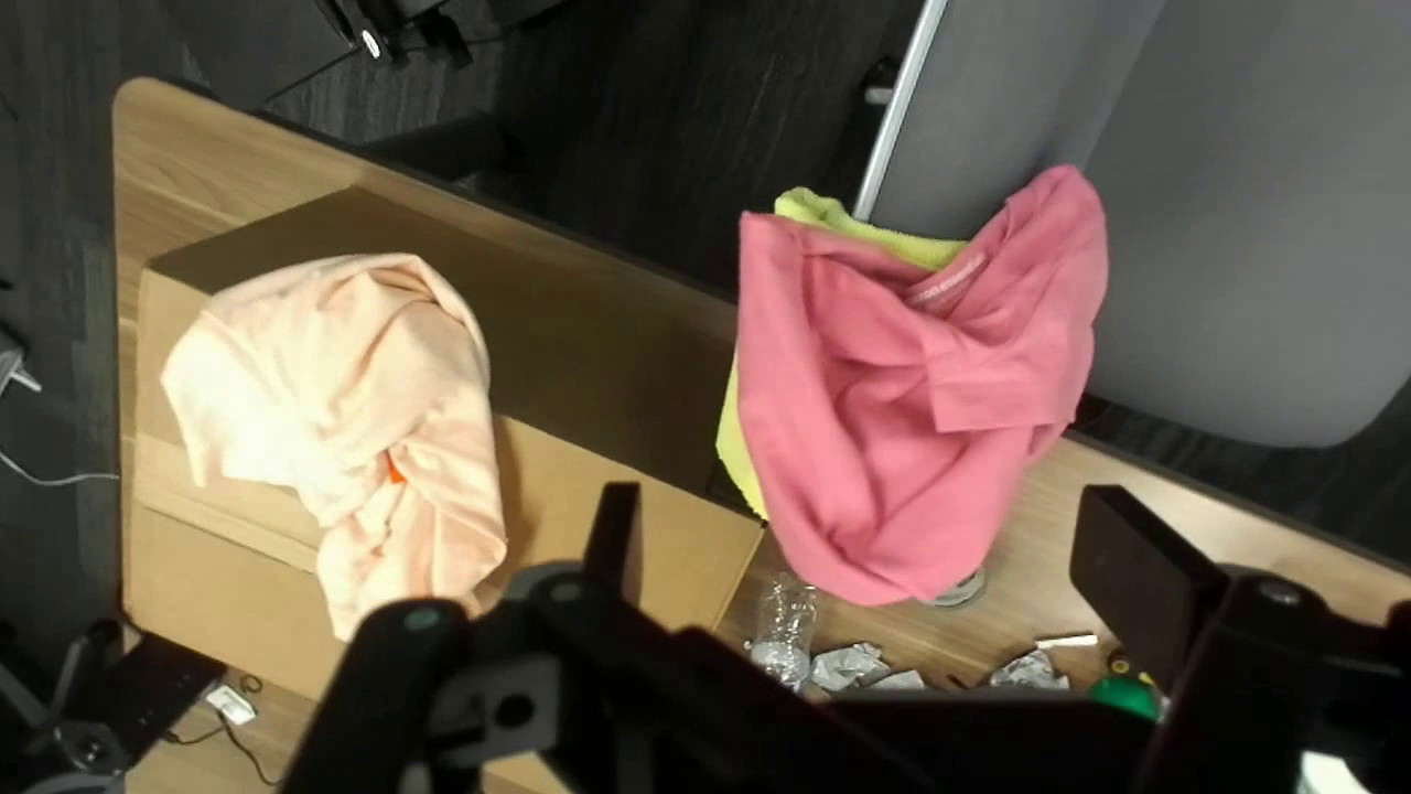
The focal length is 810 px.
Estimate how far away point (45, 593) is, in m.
2.327
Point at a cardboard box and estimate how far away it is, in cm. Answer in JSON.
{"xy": [557, 469], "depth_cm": 55.4}
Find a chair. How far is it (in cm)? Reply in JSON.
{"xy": [1235, 288], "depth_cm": 82.1}
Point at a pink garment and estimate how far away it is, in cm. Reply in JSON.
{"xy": [915, 409], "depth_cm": 33.7}
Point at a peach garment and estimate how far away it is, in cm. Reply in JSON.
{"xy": [343, 430], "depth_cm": 52.3}
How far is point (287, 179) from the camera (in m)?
0.783
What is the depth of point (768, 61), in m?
1.349
